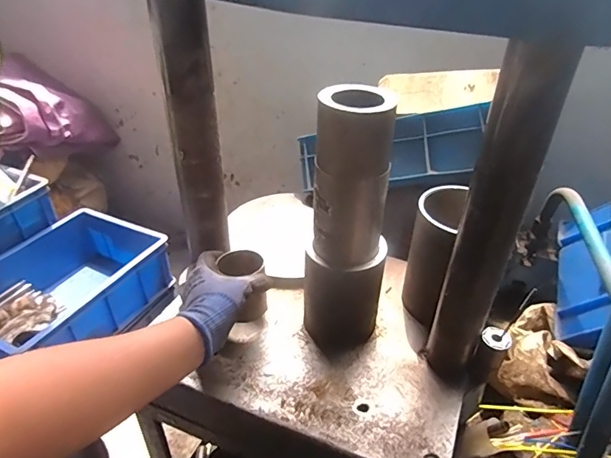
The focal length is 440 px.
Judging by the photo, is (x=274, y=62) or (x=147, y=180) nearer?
(x=274, y=62)

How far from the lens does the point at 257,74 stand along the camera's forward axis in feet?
3.93

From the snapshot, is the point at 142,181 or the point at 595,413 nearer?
the point at 595,413

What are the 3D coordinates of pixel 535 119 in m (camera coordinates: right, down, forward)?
(0.220, -0.105, 0.409)

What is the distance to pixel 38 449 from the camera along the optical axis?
381mm

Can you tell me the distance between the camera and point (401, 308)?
71.5cm

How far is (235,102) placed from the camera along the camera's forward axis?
1.25m

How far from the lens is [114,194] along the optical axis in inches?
61.49

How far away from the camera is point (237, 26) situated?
112.4 cm

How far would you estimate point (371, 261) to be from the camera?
58.4cm

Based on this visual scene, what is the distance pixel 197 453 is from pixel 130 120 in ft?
3.27

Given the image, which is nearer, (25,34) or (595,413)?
(595,413)

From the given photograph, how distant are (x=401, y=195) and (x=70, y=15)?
3.973 ft

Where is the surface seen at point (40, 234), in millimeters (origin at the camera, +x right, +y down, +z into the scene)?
(-634, 12, 1129)

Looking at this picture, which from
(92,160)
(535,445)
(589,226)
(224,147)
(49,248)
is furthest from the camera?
(92,160)

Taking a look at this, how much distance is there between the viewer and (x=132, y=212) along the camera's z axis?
64.14 inches

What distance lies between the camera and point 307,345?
65.7 centimetres

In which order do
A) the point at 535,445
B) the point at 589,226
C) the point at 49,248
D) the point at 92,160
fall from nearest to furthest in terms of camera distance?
1. the point at 535,445
2. the point at 589,226
3. the point at 49,248
4. the point at 92,160

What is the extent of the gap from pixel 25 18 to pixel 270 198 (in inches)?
45.61

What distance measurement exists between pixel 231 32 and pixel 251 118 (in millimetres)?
227

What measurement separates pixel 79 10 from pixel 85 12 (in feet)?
0.08

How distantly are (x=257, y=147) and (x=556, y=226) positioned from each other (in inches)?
32.14

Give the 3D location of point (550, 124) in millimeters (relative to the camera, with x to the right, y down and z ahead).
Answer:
(236, -101, 411)
